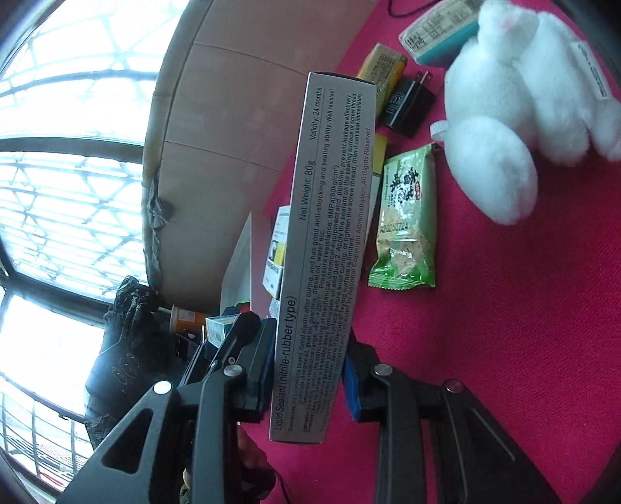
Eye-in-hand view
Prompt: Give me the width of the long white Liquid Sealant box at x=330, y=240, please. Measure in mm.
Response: 27

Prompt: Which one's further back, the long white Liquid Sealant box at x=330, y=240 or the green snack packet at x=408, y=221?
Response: green snack packet

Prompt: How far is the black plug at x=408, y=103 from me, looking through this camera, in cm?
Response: 12.7

